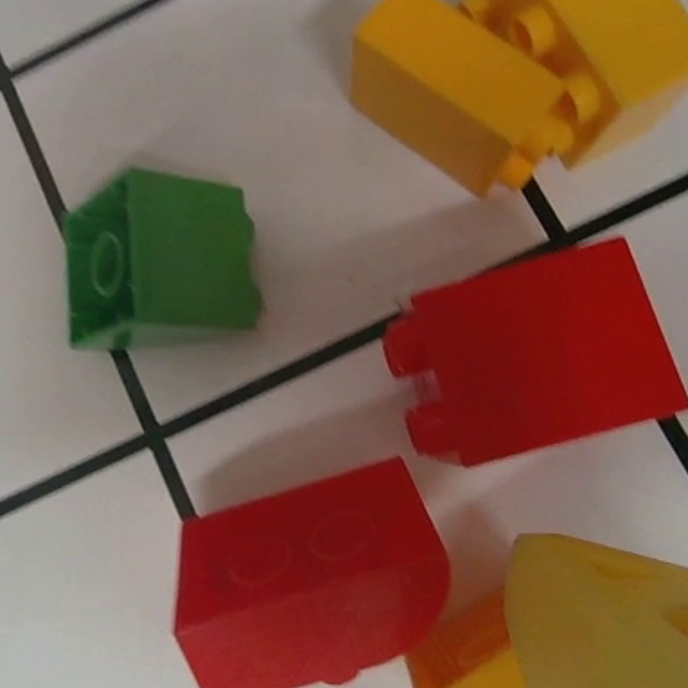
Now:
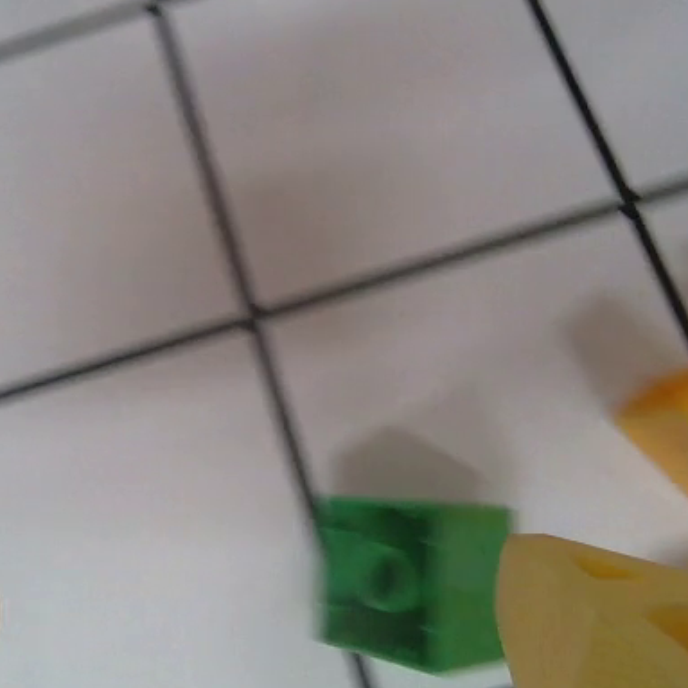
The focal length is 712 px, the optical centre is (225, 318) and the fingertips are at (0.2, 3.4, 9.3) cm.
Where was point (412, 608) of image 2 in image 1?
[122, 280]
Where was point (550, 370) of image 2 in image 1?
[292, 67]
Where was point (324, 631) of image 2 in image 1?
[70, 336]
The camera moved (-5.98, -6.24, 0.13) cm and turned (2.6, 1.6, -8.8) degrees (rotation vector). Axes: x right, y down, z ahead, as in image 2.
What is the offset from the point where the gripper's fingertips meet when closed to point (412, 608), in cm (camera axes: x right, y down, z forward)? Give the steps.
In image 1: (122, 280)
Lens distortion: small
With the camera's turn undone = (122, 280) rotated by (-2.6, -1.6, 8.8) degrees = (106, 295)
Shift in y = 295 - 608 = -313 px
Pixels from centre = 295 - 318 = -23 px
Depth = (focal length × move down - pixels from centre × move ahead) / shift = (712 × (-6.24) - (-23) × 0.13) / (-313) = (-4442.88 - (-2.99)) / (-313) = -4439.89 / (-313) = 14.2 cm
Right of the camera = (x - centre x) × depth / focal length = (412 - 225) × 14.2 / 712 = 3.7 cm
Down from the camera = (y - centre y) × depth / focal length = (608 - 318) × 14.2 / 712 = 5.8 cm
From the fingertips = (right, down, depth) - fingertips = (3.7, 5.8, 14.2) - (0.2, 3.4, 9.3) = (3.5, 2.4, 4.9) cm
Between the fingers? no
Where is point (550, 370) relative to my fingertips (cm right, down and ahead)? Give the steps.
In image 1: (292, 67)
Lens distortion: small
With the camera's turn undone = (292, 67) rotated by (-2.6, -1.6, 8.8) degrees = (306, 115)
Shift in y = 115 - 370 = -255 px
Pixels from centre = 115 - 318 = -203 px
Depth = (focal length × move down - pixels from centre × move ahead) / shift = (712 × (-6.24) - (-203) × 0.13) / (-255) = (-4442.88 - (-26.39)) / (-255) = -4416.49 / (-255) = 17.3 cm
Right of the camera = (x - centre x) × depth / focal length = (550 - 225) × 17.3 / 712 = 7.9 cm
Down from the camera = (y - centre y) × depth / focal length = (370 - 318) × 17.3 / 712 = 1.3 cm
From the fingertips = (right, down, depth) - fingertips = (7.9, 1.3, 17.3) - (0.2, 3.4, 9.3) = (7.7, -2.1, 8.0) cm
Between the fingers? no
